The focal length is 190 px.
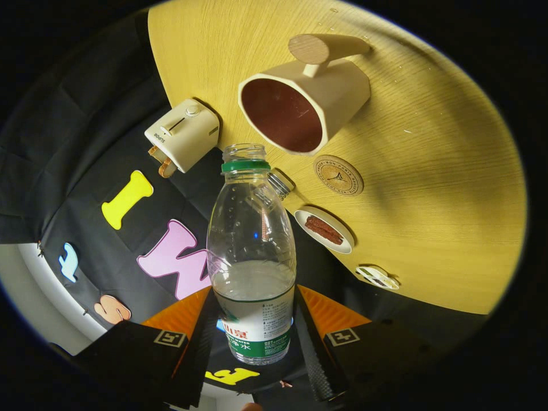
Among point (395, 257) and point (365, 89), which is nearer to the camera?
point (365, 89)

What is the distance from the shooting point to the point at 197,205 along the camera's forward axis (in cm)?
64.1

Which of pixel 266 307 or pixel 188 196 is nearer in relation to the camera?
pixel 266 307

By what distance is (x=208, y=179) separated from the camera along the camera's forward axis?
66.1cm

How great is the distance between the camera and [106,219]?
22.72 inches

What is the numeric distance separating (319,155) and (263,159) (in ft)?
0.69

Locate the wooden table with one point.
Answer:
(436, 189)

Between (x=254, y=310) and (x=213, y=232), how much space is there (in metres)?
0.06

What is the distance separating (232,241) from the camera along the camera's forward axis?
10.0 centimetres

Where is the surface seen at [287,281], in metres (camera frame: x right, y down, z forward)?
(0.009, 0.054, 0.108)

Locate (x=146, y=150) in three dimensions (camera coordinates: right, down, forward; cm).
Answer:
(-54.7, -28.4, 64.9)

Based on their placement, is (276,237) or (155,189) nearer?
(276,237)

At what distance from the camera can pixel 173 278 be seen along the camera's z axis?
0.59 metres

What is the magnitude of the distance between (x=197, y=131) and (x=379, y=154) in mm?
357

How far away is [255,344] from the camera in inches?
3.88

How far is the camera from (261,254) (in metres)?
0.10

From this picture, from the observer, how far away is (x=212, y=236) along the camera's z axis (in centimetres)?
10.5

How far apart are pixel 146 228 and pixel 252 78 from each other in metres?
0.72
